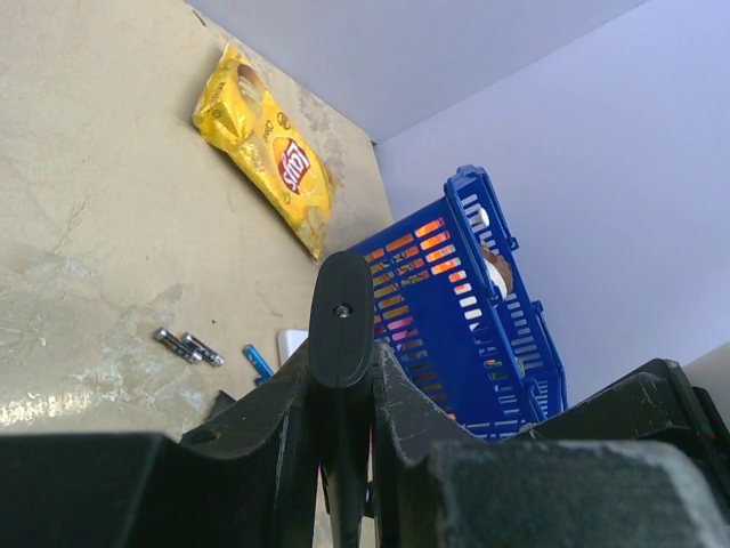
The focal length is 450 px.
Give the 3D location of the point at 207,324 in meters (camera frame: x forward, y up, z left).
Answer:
(0.398, -0.042, 0.148)

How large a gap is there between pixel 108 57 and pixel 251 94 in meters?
0.165

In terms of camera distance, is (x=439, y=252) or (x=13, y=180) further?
(x=439, y=252)

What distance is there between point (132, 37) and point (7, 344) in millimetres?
324

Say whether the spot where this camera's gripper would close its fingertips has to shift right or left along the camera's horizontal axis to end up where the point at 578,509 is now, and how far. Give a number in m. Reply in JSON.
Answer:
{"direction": "right", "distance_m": 0.022}

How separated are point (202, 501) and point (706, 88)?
921 millimetres

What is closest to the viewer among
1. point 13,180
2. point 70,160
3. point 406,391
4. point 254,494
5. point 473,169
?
point 254,494

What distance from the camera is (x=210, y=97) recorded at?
45.8 cm

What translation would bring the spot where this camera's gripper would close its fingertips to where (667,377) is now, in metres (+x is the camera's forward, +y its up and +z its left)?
(0.010, -0.011, -0.114)

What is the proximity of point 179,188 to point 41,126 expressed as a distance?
118mm

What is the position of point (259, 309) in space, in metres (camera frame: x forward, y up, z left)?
(0.465, -0.034, 0.118)

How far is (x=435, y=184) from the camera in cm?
90.2

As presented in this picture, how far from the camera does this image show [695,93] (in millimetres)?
712

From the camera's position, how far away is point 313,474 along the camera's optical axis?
12.0cm

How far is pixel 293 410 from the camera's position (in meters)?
0.091

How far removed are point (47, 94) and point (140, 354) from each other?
21.2 cm

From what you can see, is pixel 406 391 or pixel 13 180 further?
pixel 13 180

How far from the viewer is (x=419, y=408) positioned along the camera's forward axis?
9.1cm

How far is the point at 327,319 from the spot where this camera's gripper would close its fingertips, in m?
0.050

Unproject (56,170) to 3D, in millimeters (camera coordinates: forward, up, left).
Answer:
(323, 79, 232)

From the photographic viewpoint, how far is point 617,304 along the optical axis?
0.741 meters

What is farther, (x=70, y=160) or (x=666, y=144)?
(x=666, y=144)

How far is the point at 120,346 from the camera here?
32.2 cm

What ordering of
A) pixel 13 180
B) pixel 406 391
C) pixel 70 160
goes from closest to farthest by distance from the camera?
pixel 406 391
pixel 13 180
pixel 70 160

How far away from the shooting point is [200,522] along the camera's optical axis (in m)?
0.049

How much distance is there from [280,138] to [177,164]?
0.560 feet

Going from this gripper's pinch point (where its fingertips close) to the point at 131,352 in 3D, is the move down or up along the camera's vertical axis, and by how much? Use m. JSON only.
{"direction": "down", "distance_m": 0.031}
